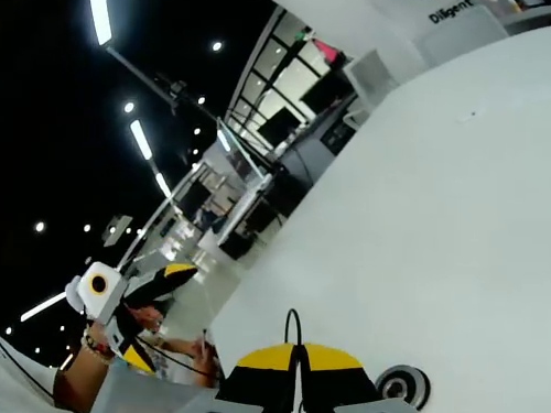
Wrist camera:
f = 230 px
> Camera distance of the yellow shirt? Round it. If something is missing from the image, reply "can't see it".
can't see it
